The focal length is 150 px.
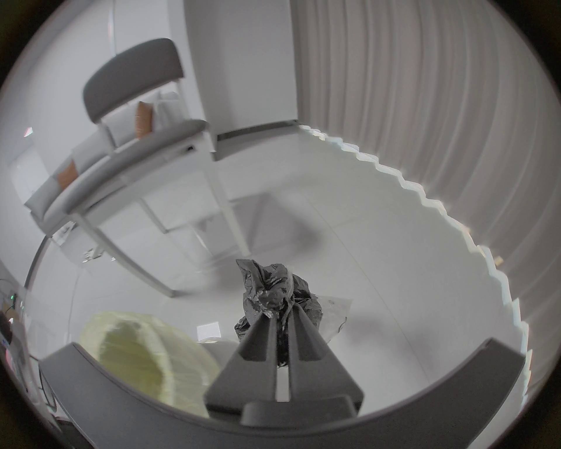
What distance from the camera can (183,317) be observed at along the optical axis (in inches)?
15.89

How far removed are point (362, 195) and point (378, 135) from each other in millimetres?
595

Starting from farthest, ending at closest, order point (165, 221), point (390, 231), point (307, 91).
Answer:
point (307, 91) > point (165, 221) > point (390, 231)

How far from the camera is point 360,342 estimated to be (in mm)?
326

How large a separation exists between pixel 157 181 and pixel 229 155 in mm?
746

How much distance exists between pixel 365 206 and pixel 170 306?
0.935 metres

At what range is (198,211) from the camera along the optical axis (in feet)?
2.525

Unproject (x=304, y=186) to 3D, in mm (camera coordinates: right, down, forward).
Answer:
(139, -216, 837)

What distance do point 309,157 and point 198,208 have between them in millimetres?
882

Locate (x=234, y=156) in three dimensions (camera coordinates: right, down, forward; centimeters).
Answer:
(-41.3, -61.7, 126.9)

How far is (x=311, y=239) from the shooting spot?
0.584 meters

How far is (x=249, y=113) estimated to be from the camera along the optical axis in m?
1.598

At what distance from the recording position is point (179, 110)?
0.945m

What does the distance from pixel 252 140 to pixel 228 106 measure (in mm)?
552

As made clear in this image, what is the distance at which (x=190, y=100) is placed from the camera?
2.694 feet

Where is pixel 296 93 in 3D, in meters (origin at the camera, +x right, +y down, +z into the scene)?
(0.202, -1.676, 1.559)

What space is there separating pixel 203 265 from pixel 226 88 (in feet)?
6.217

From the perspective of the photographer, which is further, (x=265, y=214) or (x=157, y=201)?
(x=157, y=201)

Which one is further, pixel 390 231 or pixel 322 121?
pixel 322 121

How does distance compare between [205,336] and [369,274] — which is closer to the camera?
[205,336]

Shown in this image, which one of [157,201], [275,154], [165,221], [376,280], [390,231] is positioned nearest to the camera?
[376,280]

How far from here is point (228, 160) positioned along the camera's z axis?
47.79 inches

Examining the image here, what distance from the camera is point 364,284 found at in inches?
17.32
